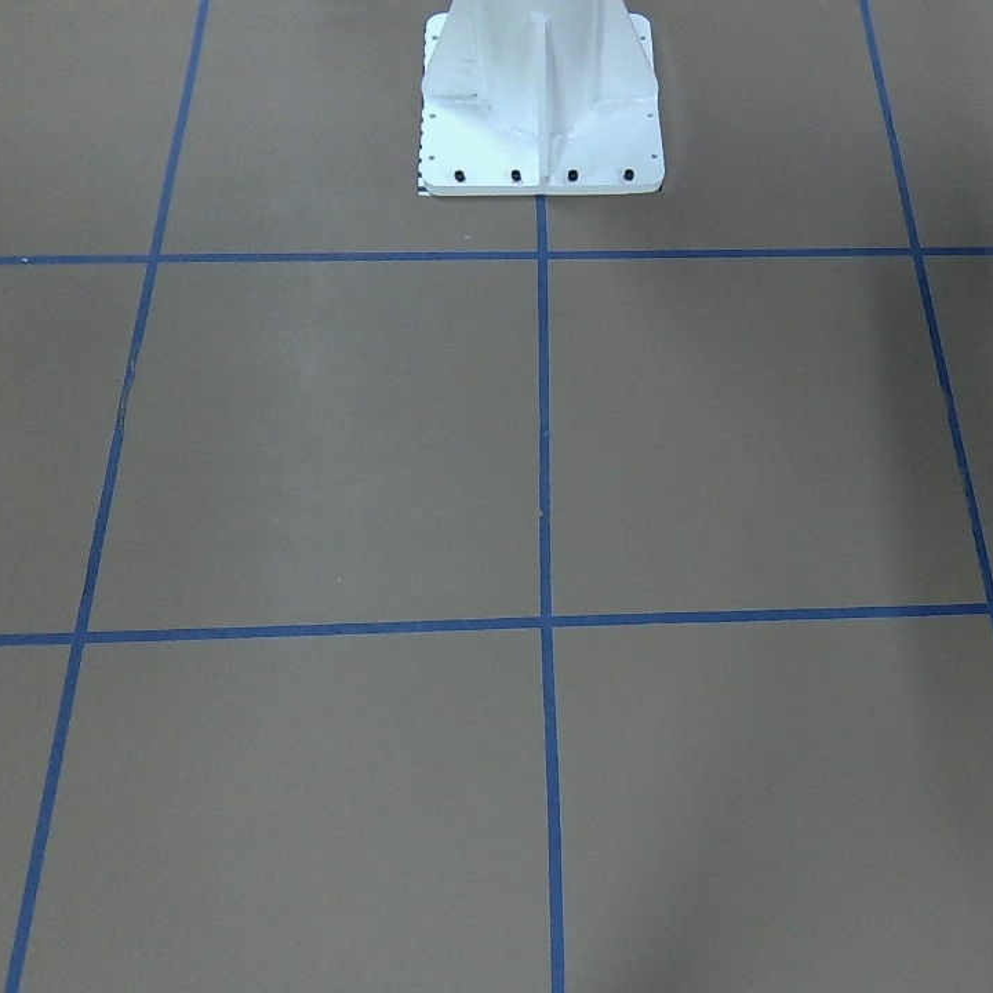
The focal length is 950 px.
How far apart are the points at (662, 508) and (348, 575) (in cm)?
29.0
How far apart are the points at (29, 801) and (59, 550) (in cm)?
21.5
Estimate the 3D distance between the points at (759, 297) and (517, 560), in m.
0.381
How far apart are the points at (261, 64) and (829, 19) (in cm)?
67.7
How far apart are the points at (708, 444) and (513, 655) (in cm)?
27.6
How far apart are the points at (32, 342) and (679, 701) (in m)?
0.710
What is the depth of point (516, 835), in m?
0.761
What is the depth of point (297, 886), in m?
0.736
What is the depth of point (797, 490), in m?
0.896
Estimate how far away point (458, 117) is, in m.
1.057
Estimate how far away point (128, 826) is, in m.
0.751
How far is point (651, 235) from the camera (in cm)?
101.3
